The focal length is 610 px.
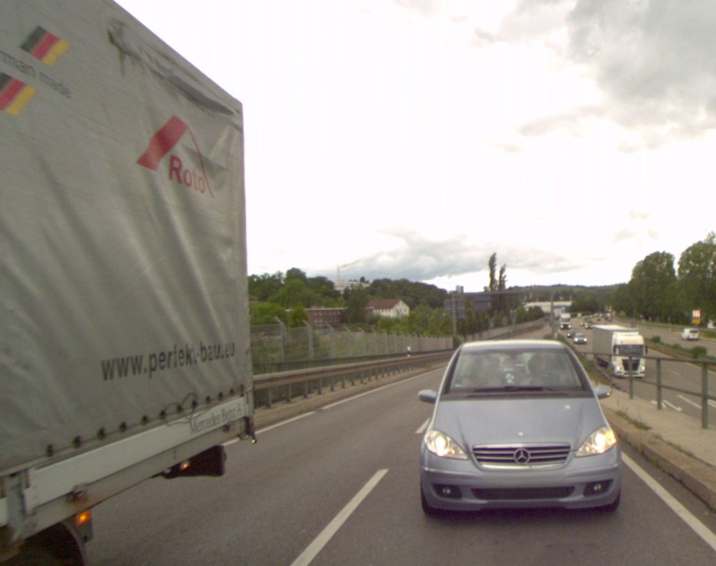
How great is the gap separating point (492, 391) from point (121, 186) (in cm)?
436

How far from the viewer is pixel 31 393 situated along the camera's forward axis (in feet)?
9.29

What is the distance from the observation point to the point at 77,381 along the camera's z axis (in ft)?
10.0

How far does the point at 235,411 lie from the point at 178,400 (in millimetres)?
852

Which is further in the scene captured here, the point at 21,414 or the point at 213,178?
the point at 213,178

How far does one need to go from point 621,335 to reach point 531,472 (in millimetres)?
50371

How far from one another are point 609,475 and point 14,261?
4167 millimetres

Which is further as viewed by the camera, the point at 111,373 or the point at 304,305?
the point at 304,305

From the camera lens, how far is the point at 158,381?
3.80m

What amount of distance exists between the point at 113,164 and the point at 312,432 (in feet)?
30.4

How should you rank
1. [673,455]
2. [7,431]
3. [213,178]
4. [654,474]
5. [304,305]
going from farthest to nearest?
[304,305] → [673,455] → [654,474] → [213,178] → [7,431]

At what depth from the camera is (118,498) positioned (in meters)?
3.37

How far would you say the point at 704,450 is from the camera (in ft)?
22.8

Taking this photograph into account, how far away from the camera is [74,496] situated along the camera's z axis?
309 centimetres

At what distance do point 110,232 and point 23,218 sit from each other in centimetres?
62

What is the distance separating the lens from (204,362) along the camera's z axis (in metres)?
4.35

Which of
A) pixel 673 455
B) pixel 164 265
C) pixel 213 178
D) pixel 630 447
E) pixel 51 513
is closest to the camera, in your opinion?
pixel 51 513

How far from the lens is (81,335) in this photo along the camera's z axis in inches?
124

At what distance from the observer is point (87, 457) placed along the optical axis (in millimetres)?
3165

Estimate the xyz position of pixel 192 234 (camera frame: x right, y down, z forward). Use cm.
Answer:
(-99, -29, 434)

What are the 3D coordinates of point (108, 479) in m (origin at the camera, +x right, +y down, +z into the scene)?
(-1.18, 0.99, 3.30)

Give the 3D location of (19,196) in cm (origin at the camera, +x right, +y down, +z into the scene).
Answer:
(-127, -32, 284)
